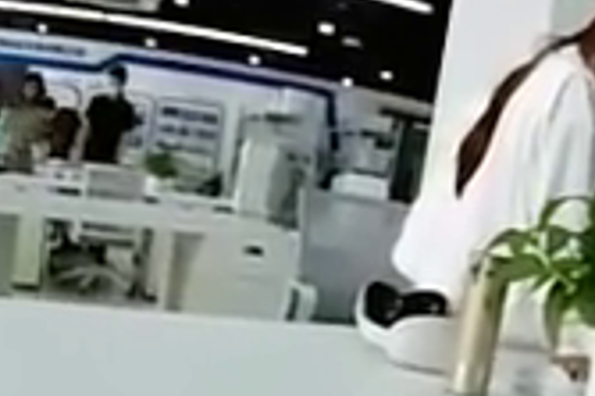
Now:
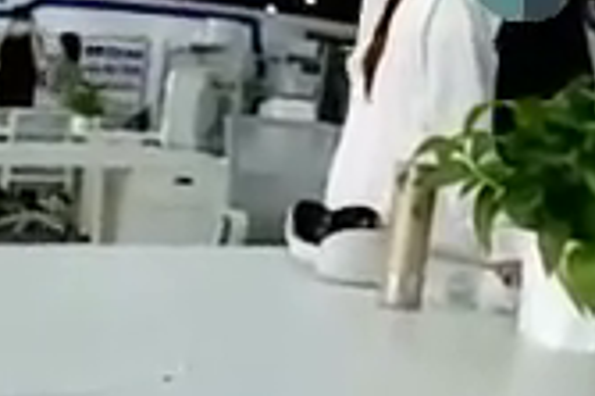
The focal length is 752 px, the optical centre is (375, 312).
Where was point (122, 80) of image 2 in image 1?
[197, 143]
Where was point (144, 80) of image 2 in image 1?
[218, 145]
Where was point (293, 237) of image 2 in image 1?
[364, 318]
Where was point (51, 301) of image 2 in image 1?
[121, 365]
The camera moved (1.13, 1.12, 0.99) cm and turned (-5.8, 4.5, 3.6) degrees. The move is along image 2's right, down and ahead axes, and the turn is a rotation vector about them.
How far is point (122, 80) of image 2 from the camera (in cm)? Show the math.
Match in image 1: (197, 143)
Lens distortion: too large to triangulate
Estimated depth ≈ 491.0 cm
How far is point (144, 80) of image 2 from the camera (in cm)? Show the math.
Match in image 1: (218, 145)
Lens distortion: too large to triangulate
Estimated depth ≈ 495.3 cm
